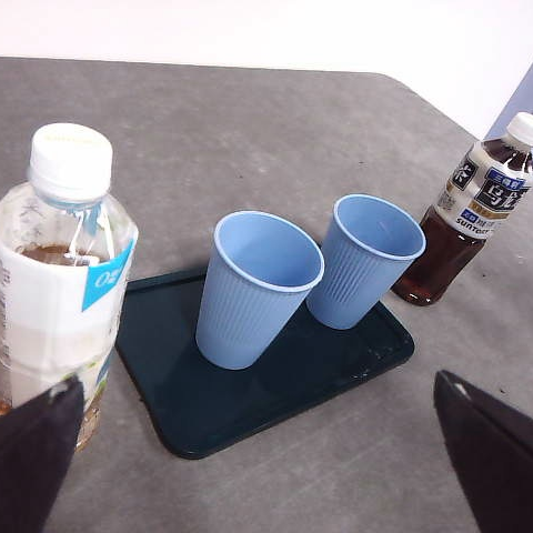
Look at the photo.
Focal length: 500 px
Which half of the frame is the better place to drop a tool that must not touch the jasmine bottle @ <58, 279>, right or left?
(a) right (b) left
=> a
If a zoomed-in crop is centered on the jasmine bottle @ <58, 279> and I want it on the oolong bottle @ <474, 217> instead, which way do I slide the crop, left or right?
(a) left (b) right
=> b
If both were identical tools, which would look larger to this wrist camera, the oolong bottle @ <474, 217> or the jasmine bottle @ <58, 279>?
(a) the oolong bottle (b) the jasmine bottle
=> b
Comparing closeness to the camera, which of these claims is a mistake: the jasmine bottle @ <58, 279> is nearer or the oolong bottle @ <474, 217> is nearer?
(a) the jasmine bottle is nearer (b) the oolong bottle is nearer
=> b
